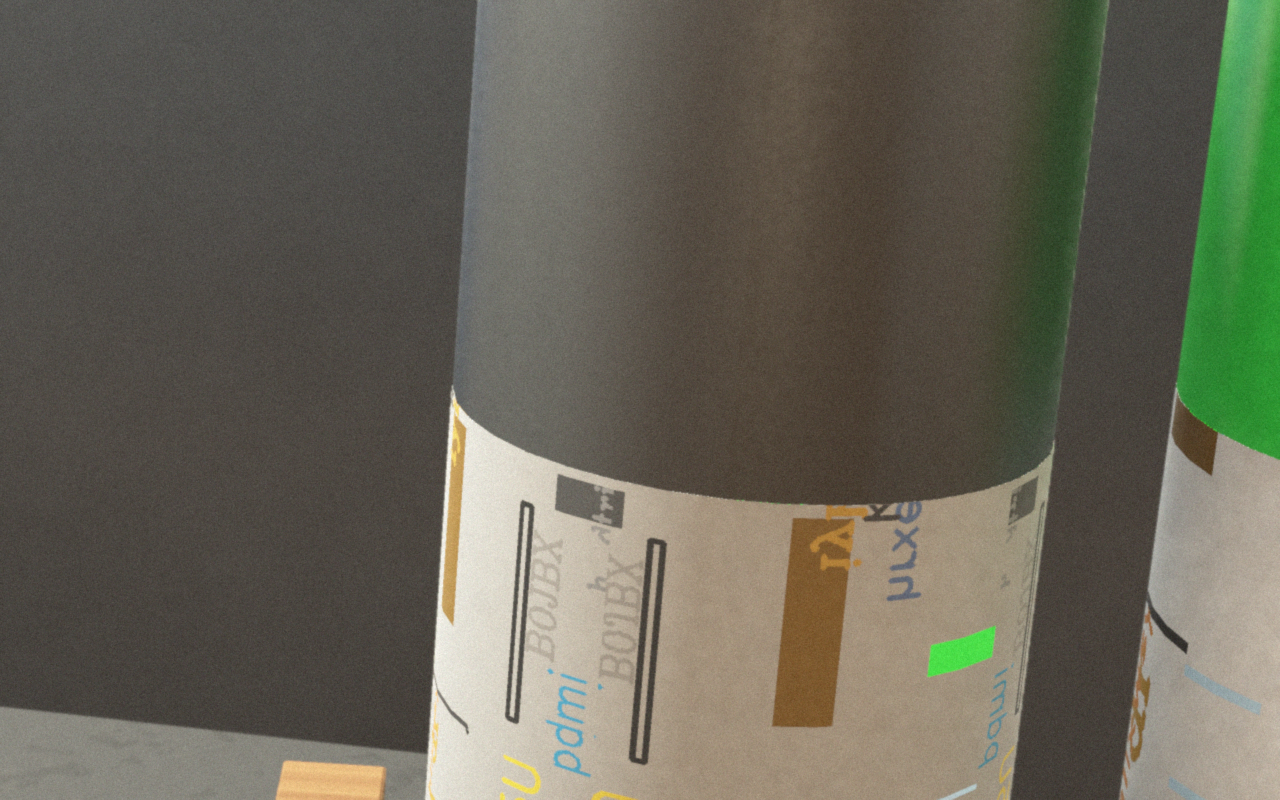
How far into the scene is pixel x=844, y=234, counting from the camera? Report lengths in meters.

0.398 m

Can you measure pixel x=938, y=669 to pixel x=682, y=790? Report lengths in meters.

0.039 m

I'd like the distance from the camera to pixel x=332, y=735. Report lengths in meters.

1.011 m

Given pixel x=682, y=790 and pixel x=1038, y=673, return the one closer to the camera.

pixel x=682, y=790

What's the depth of pixel x=775, y=779 in this frame? Report lengths in meters.

0.420 m

Guess how far pixel x=938, y=669 is from the lens. Report lengths in meters.

0.425 m

